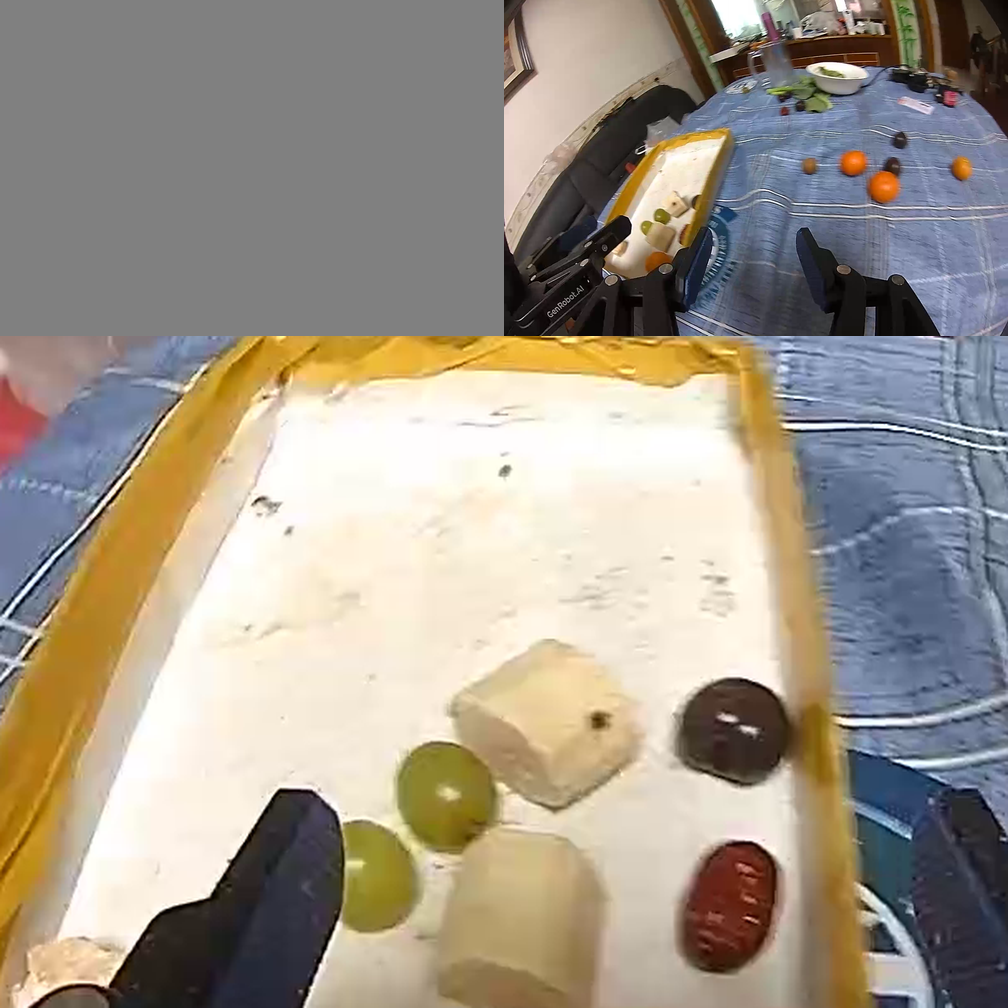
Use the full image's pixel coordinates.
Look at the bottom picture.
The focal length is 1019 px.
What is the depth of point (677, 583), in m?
0.31
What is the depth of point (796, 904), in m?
0.22
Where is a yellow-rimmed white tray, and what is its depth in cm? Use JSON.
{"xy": [90, 648], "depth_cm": 24.2}
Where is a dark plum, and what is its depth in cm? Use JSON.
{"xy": [736, 731], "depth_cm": 24.0}
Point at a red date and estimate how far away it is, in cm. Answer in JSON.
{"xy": [731, 904], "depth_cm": 20.5}
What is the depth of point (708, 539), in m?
0.33
